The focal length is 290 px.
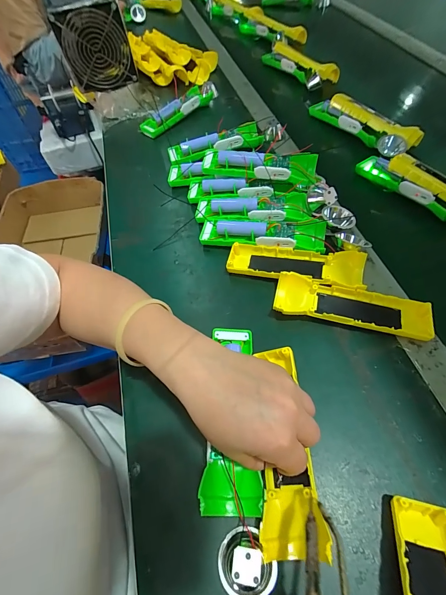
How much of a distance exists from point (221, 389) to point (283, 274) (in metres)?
0.18

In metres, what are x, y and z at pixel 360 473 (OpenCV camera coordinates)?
(0.120, 0.154, 0.257)

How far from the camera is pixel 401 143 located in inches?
18.32

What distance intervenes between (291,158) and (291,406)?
354 mm

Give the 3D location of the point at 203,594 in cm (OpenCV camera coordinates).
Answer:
(-1.5, 22.6, 22.3)

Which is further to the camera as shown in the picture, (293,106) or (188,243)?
(293,106)

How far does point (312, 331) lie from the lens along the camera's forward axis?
0.33 m

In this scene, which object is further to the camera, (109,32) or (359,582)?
(109,32)

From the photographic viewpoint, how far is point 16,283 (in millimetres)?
234

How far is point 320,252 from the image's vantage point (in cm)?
36.1

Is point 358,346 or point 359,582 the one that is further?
point 358,346

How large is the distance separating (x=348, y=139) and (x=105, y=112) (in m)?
0.49

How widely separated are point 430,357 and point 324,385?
0.11 m

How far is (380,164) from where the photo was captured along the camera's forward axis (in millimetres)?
444

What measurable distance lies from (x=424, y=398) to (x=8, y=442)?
1.113ft

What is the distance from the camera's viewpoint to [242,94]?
679mm

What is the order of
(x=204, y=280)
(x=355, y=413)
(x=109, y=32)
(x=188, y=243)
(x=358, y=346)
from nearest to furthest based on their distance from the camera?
(x=355, y=413)
(x=358, y=346)
(x=204, y=280)
(x=188, y=243)
(x=109, y=32)

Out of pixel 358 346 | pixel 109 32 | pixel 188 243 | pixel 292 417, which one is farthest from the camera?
pixel 109 32

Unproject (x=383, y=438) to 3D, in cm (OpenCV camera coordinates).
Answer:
(14.7, 13.0, 26.9)

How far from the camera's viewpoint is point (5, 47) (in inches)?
34.46

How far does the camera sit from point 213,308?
358 mm

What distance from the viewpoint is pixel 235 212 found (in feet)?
1.36

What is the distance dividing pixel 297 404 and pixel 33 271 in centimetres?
24.2
